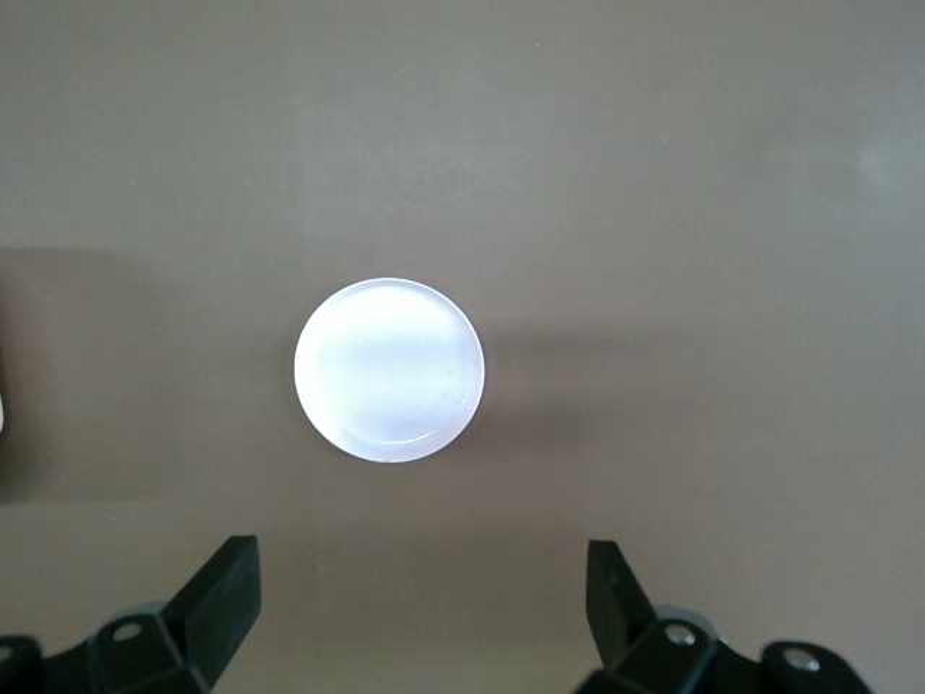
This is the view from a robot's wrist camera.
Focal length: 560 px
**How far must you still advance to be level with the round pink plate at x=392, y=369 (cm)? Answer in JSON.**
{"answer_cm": 40.1}

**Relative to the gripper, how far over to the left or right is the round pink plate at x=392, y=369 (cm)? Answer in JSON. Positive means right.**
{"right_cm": -5.9}

